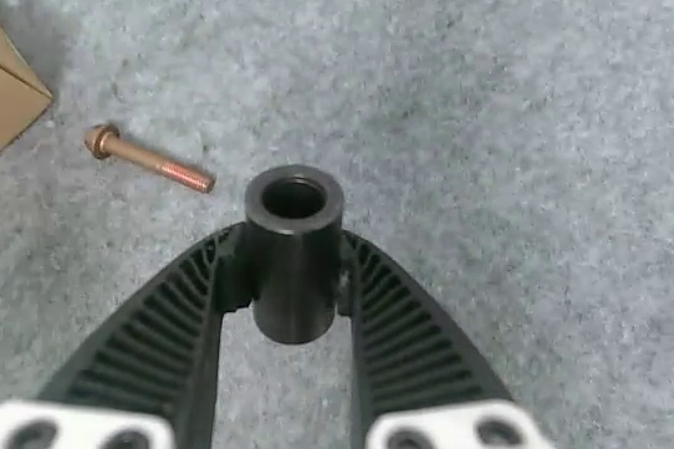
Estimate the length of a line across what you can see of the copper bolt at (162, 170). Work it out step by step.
Physical size: about 7.3 cm
Opposite edges: (87, 132), (203, 192)
Apparent size = sqrt((203 - 87)^2 + (192 - 132)^2) = 131 px
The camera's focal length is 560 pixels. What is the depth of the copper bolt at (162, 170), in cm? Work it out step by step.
Depth = focal length * physical size / apparent size = 560 * 7.3 / 131 = 31.2 cm
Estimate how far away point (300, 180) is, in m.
0.123
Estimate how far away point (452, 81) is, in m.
0.289
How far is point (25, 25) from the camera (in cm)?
36.1
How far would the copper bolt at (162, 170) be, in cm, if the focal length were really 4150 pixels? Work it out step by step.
Depth = focal length * physical size / apparent size = 4150 * 7.3 / 131 = 231.3 cm
